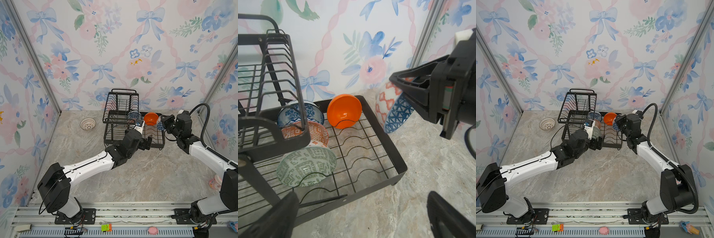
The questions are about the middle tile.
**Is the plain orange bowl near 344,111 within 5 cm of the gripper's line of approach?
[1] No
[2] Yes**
[1]

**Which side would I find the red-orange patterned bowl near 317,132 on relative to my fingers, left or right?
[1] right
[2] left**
[2]

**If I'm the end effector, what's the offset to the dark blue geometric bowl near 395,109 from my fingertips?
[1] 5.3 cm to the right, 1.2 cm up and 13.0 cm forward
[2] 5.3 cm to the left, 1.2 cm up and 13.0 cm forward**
[1]

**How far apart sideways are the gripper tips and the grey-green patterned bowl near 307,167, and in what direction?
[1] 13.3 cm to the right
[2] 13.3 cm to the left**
[2]

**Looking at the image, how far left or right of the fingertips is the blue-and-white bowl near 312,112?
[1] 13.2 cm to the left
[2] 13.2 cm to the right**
[1]

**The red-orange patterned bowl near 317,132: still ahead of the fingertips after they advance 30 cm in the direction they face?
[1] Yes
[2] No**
[2]

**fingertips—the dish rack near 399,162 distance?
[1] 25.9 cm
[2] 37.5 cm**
[1]

